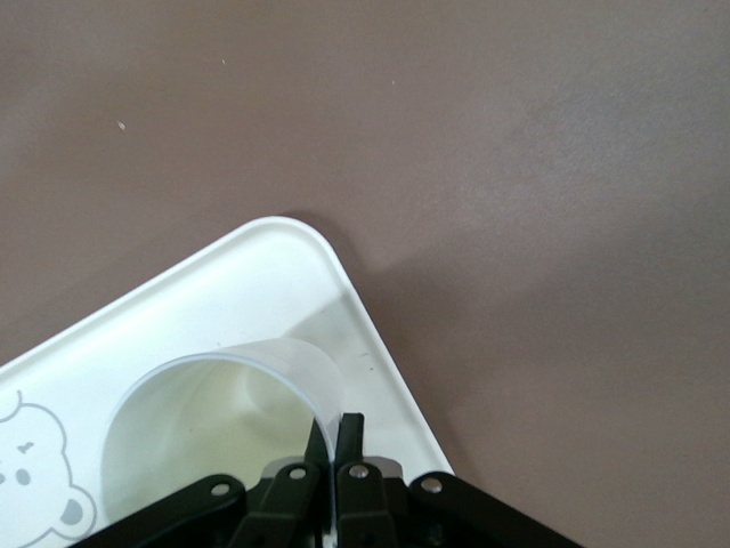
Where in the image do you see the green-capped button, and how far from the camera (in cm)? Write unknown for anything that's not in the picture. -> unknown
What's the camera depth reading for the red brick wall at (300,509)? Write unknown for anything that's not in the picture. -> unknown
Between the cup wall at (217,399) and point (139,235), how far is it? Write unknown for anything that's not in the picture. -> 10.3cm
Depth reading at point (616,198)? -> 21.0cm
